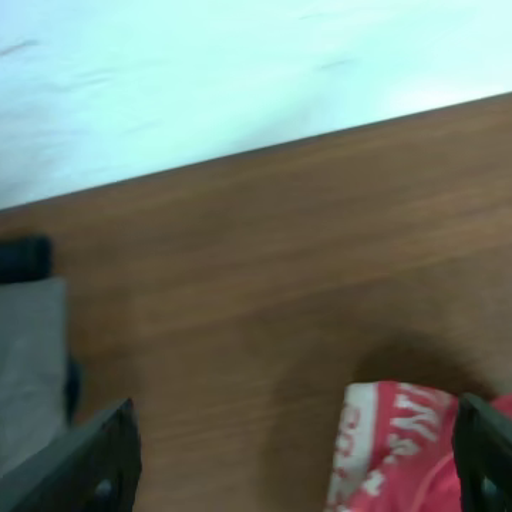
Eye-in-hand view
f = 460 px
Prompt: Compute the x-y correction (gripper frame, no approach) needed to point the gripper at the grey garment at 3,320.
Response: Left: 20.6 centimeters / down: 10.8 centimeters.

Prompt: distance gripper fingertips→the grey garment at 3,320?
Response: 30.4 centimeters.

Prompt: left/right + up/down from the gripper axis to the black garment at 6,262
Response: Left: 24.9 centimeters / down: 10.4 centimeters.

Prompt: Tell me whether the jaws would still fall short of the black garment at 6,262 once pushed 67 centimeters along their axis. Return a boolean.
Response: False

